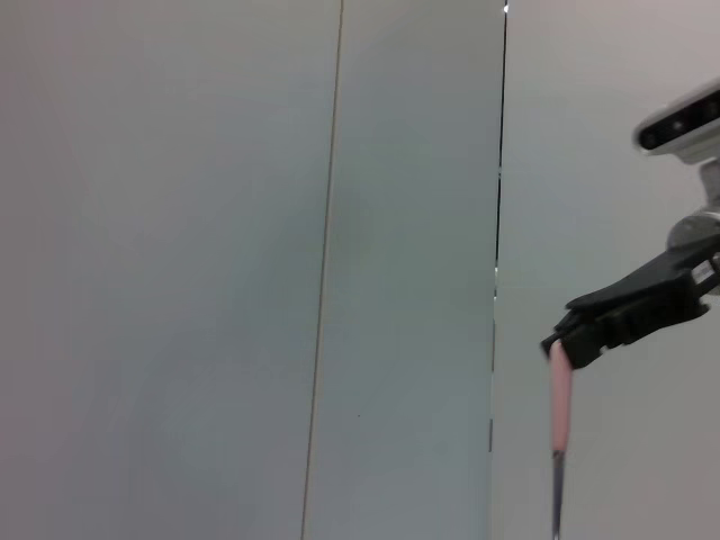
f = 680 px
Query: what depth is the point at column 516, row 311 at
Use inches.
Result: The point at column 516, row 311 sits about 37.5 inches away.
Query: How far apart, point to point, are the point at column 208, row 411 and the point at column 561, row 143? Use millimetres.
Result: About 659 millimetres.
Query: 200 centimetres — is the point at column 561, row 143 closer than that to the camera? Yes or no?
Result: yes
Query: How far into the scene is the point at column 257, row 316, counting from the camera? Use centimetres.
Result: Depth: 56.9 centimetres.
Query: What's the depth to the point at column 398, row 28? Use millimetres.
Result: Approximately 786 millimetres.
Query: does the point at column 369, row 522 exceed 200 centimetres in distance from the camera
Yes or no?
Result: no
